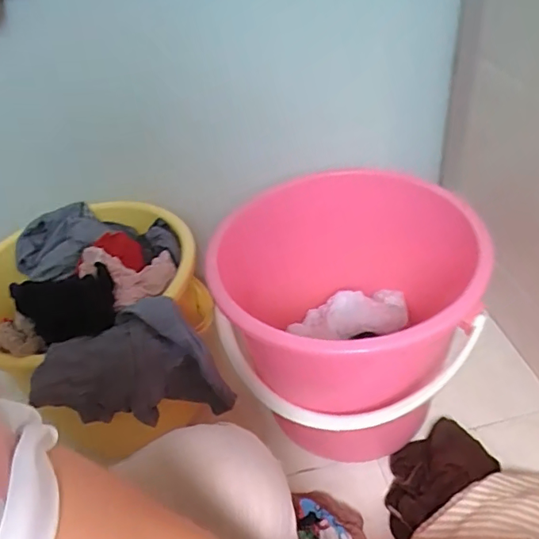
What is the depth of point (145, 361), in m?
0.60
